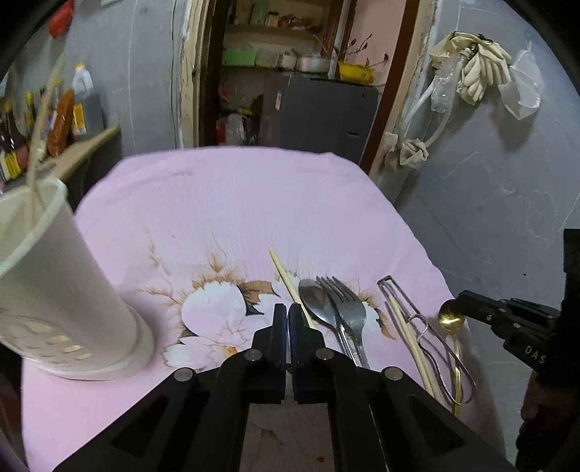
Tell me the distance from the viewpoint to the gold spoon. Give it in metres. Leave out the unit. 0.158
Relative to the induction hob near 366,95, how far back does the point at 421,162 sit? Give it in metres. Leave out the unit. Not visible.
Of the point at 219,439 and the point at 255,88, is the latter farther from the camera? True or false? True.
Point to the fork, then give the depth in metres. 344,309, 0.170 metres
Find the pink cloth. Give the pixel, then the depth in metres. 236,203, 0.252 metres
